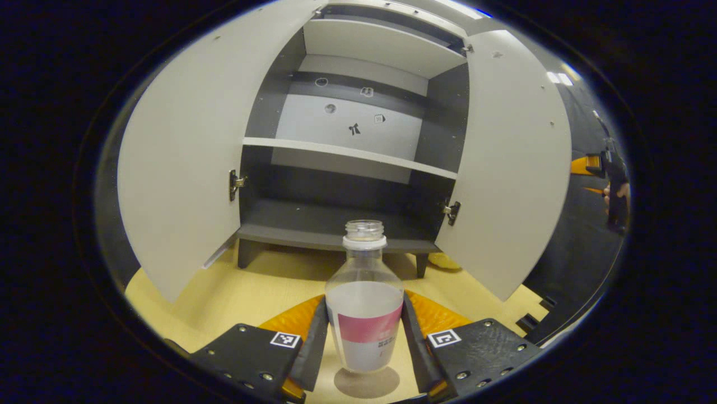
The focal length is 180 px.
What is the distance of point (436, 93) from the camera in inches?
19.24

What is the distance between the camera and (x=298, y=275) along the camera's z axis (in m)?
0.369

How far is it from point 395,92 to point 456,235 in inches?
23.26

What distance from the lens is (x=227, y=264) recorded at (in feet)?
1.067

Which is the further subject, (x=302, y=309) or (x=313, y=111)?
(x=313, y=111)

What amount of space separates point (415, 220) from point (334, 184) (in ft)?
0.939

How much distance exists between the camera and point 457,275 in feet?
1.484

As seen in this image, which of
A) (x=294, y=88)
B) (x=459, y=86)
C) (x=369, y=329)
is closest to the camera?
(x=369, y=329)

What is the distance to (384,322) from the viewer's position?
0.101 metres

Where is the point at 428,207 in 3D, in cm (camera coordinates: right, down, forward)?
(19.5, 0.7, 47.2)

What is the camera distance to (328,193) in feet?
1.889

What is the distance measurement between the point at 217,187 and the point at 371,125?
1.752 feet

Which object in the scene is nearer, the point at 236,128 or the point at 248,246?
the point at 236,128

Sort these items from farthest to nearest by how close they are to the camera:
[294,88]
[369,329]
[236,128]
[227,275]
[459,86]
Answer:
[294,88], [459,86], [227,275], [236,128], [369,329]

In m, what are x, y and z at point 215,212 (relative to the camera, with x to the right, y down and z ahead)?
(-0.225, 0.012, 0.216)

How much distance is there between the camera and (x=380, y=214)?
21.95 inches

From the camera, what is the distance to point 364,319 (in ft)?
0.321

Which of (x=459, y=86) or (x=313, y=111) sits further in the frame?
(x=313, y=111)

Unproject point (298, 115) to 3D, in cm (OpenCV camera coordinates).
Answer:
(-20.4, -34.4, 50.9)

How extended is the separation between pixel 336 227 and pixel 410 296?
307 mm

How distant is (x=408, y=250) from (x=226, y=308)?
40.3cm

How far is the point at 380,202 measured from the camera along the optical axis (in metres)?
0.622

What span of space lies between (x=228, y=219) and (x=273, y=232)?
0.102m
